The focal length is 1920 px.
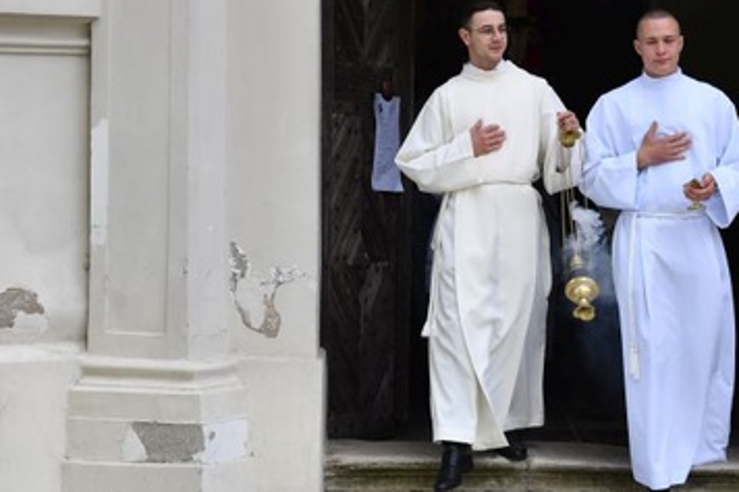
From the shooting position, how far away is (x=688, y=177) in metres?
7.60

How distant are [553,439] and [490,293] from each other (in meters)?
1.41

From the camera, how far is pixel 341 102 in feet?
28.7

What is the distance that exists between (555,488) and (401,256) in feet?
6.92

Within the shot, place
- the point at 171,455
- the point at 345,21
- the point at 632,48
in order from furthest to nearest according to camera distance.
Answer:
the point at 632,48
the point at 345,21
the point at 171,455

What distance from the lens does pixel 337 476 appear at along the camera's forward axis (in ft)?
25.9

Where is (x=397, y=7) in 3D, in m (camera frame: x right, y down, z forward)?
(0.14, -1.17, 9.44)

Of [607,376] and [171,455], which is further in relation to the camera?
[607,376]

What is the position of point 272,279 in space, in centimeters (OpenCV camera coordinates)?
(-38, 13, 773)

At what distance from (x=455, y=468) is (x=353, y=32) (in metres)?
2.25

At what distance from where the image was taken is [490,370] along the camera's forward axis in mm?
7687

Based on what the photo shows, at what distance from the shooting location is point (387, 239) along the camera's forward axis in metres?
9.37

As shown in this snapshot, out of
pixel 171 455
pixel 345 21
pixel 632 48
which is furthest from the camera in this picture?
pixel 632 48

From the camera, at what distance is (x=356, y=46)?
350 inches

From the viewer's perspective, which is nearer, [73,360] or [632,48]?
[73,360]

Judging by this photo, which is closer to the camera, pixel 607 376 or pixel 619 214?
pixel 619 214

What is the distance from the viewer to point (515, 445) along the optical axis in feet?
26.4

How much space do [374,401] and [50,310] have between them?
6.62ft

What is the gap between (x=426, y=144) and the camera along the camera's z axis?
7.88 m

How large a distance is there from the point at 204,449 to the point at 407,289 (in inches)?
105

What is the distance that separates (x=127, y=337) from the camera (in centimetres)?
757

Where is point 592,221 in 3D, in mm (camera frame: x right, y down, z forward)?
(929, -103, 7974)

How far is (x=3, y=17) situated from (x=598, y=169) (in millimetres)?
2393
